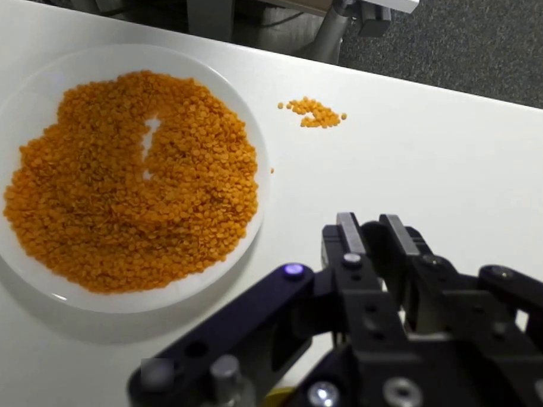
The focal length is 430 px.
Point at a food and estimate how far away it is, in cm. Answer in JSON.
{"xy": [126, 218], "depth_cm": 27.4}
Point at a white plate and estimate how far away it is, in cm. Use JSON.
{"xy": [95, 64], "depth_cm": 29.8}
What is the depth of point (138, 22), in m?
0.944
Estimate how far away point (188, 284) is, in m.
0.272
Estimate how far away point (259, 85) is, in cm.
33.8
